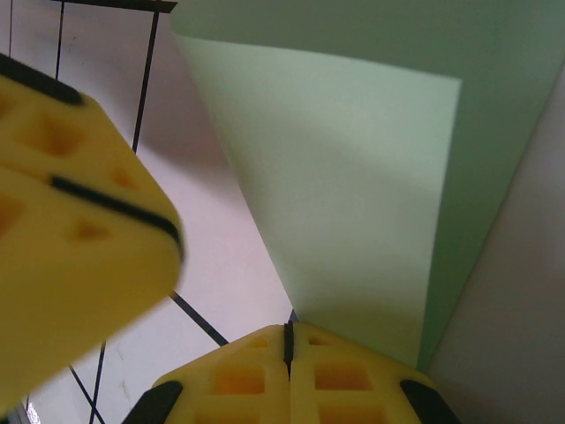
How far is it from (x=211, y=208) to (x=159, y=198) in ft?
0.169

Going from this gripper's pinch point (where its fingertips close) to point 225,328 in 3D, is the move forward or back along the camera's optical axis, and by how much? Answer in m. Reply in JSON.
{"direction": "forward", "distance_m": 0.022}

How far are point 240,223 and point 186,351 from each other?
0.057 metres

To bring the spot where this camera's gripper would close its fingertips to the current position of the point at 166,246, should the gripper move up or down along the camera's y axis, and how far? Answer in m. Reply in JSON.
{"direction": "up", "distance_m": 0.029}

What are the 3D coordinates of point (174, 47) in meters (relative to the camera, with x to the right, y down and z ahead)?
(-0.039, -0.061, 0.126)

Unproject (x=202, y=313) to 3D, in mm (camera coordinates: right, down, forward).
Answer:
(-28, 34, 122)

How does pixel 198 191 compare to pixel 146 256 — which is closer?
pixel 146 256

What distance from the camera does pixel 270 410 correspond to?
5.6 cm

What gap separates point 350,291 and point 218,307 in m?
0.054

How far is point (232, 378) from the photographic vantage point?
0.072 metres

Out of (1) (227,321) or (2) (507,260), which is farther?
(1) (227,321)

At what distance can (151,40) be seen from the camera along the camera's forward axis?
0.135 m

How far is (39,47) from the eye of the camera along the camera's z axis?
0.216 metres

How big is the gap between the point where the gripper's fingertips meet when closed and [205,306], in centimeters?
4.0

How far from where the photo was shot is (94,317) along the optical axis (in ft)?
0.189

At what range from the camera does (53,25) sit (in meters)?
0.199

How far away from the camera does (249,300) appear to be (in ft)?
0.352

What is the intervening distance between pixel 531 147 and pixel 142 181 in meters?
0.070

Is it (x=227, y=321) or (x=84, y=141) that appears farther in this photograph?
(x=227, y=321)

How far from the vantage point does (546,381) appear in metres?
0.061

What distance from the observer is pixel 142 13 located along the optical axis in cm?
13.8

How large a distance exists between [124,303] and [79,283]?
0.010m

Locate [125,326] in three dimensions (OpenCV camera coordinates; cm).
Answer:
(-2.9, 2.0, 6.4)

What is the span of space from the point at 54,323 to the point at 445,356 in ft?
0.237

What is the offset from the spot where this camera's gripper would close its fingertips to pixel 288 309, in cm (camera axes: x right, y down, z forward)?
(0.0, -0.8, 0.4)
